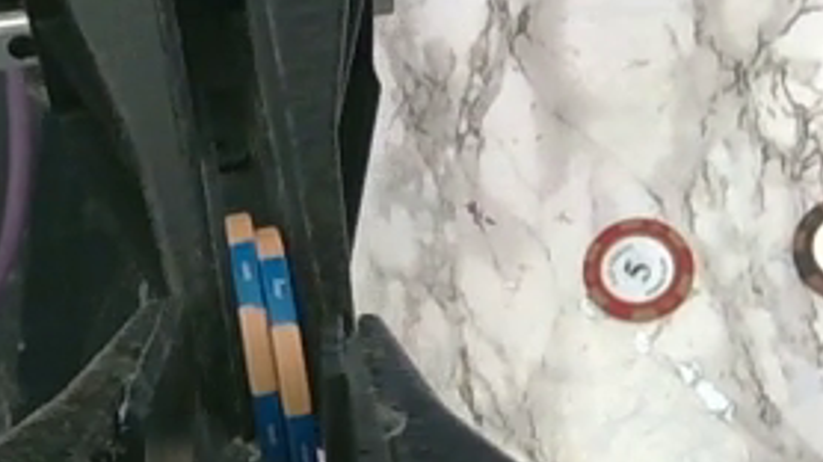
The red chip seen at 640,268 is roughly 39 mm across.
